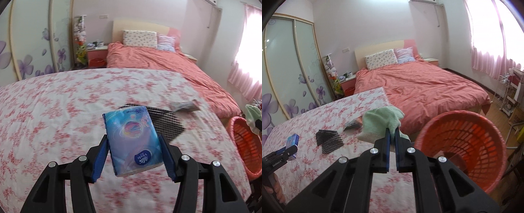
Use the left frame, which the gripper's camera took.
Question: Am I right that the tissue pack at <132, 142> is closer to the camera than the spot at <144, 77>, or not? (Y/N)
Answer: Y

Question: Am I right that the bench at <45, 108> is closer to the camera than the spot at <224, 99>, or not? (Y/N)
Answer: Y

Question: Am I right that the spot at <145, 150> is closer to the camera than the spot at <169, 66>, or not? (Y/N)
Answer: Y

